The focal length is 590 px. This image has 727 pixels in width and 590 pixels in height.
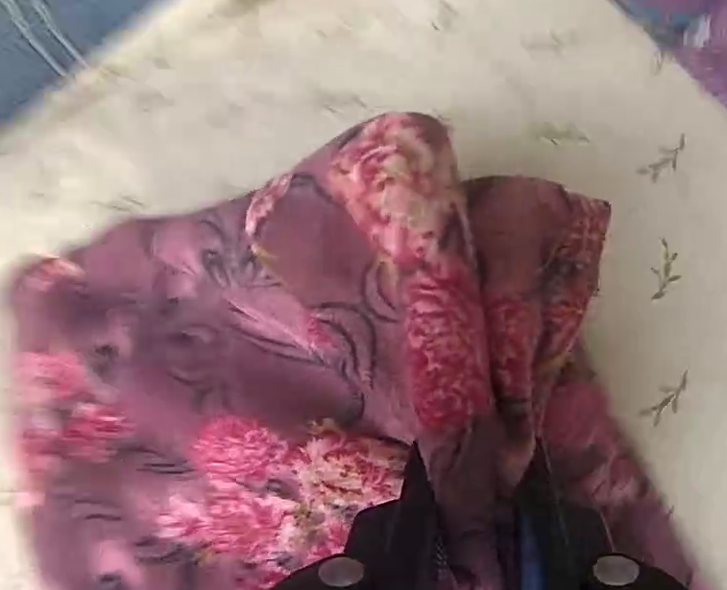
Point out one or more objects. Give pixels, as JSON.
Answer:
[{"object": "pink floral cloth", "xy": [199, 407]}, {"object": "cream pillow", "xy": [505, 79]}]

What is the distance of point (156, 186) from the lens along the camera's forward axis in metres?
0.275

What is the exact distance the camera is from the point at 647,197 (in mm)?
225

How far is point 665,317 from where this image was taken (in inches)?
8.19

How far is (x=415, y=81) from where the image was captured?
0.866 feet

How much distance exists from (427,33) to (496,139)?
0.239 feet

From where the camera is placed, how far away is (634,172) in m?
0.230

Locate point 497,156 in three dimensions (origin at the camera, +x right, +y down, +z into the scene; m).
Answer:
(0.055, -0.059, 0.241)

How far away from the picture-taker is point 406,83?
26.4 cm

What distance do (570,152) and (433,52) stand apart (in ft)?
0.277

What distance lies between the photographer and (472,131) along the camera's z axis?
24.9 centimetres

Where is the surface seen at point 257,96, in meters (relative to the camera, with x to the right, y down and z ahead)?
(-0.055, -0.097, 0.279)

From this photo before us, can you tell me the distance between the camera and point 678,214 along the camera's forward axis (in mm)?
221
